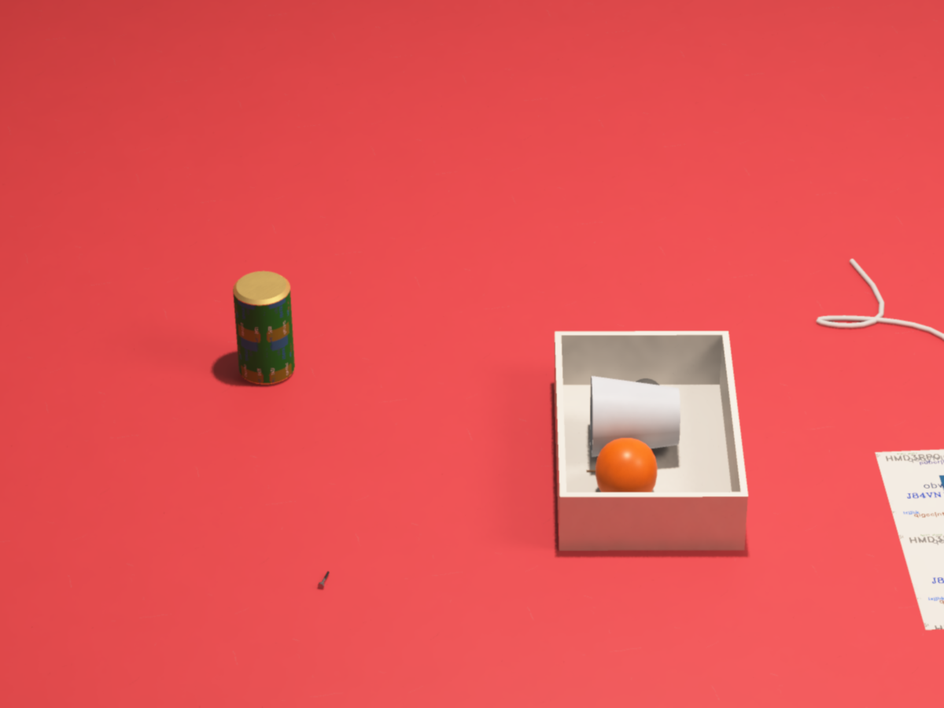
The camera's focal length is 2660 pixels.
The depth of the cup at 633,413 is 2.95m.
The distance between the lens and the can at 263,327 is 3.07m.
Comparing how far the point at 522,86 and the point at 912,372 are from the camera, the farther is the point at 522,86.
